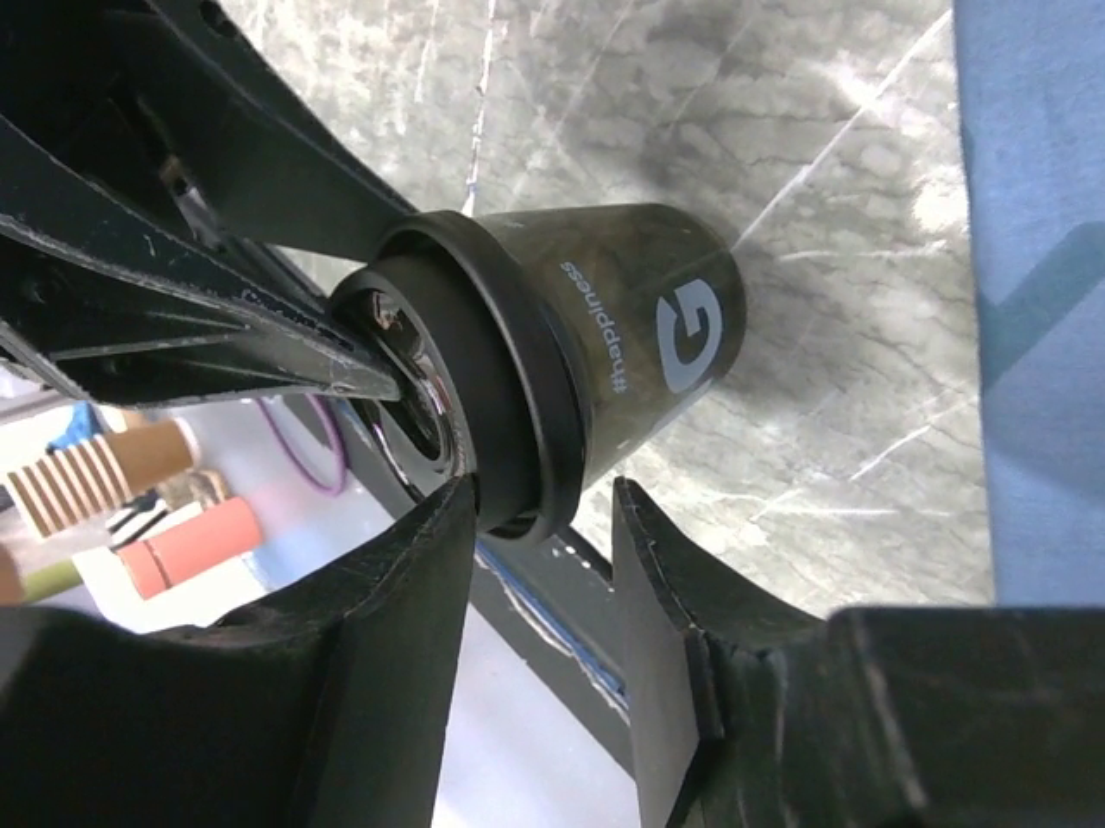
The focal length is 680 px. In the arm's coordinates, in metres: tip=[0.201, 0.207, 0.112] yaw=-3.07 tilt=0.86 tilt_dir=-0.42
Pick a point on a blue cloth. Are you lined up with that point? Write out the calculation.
Blue cloth: pixel (1029, 56)
Going straight down, the gripper lands at: (559, 484)
Error right in the picture ≈ 0.046 m
Error up in the picture ≈ 0.085 m
Picture right, in the arm's axes = (cos(yaw), sin(yaw)) = (cos(-3.07), sin(-3.07)) = (-0.997, -0.072)
Picture up, in the arm's axes = (-sin(yaw), cos(yaw)) = (0.072, -0.997)
Move = error right * picture right + error up * picture up = 0.046 * (-0.997, -0.072) + 0.085 * (0.072, -0.997) = (-0.040, -0.088) m
New position = tip + move = (0.201, 0.207) + (-0.040, -0.088) = (0.161, 0.119) m
Length of the move = sqrt((-0.040)^2 + (-0.088)^2) = 0.097 m
Lined up (within 0.02 m)? 0.097 >= 0.02, so no
